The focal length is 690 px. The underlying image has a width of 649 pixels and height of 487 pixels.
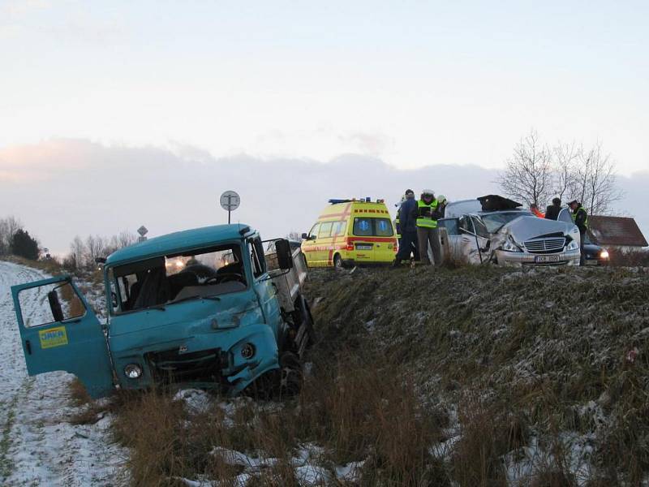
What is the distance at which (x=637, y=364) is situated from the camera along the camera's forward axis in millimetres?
5617

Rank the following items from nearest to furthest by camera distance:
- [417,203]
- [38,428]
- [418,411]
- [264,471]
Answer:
[264,471] < [418,411] < [38,428] < [417,203]

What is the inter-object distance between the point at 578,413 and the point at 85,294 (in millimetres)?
21251

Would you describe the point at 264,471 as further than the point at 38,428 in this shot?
No

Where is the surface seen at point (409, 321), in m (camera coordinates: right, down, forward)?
(1.23, 1.14, 9.99)

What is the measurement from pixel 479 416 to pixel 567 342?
1.50 meters

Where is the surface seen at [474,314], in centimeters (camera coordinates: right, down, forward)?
(190, 90, 867)

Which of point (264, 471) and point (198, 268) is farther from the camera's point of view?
point (198, 268)

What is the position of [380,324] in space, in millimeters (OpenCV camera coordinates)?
(897, 1284, 10930)

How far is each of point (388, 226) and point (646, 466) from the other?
1600 cm

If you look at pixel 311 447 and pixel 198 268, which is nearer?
pixel 311 447

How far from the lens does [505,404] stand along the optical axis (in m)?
6.03

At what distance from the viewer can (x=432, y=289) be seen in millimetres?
11047

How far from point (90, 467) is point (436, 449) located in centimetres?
307

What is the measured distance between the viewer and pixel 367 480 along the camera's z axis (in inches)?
202

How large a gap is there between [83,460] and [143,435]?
0.59 m

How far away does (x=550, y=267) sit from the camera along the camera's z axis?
10141 mm

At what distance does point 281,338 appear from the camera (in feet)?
29.8

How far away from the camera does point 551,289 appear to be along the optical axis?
27.1 ft

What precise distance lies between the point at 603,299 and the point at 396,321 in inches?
144

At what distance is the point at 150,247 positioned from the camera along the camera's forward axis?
8.62 meters

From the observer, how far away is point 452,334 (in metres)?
8.52

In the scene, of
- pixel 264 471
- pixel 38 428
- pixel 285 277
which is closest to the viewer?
pixel 264 471
